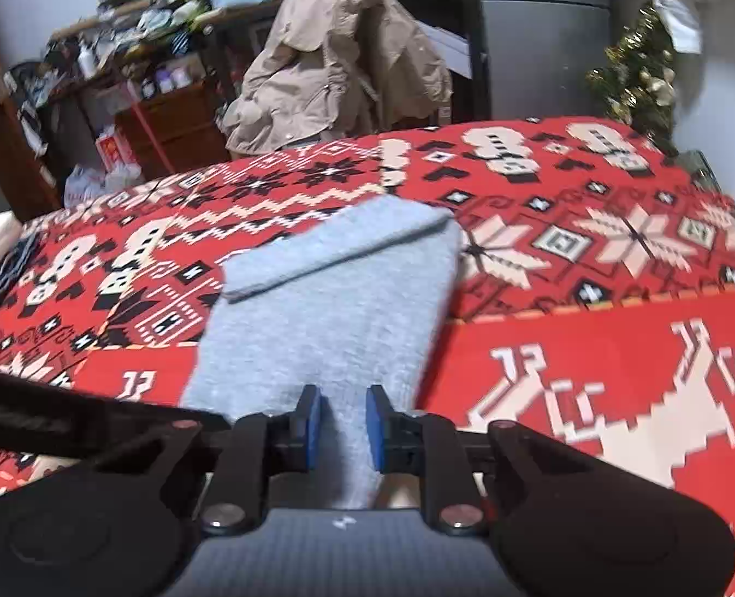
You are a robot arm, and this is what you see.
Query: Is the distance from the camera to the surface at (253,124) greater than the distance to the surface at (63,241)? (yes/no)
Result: Yes
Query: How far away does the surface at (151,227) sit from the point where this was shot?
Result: 39.0 cm
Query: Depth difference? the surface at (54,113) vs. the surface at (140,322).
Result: 140.5 cm
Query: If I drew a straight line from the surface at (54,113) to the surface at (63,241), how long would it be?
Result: 215.8 cm
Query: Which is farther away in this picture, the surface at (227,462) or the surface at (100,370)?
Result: The surface at (100,370)
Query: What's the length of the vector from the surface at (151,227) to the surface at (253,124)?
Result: 57.5 cm
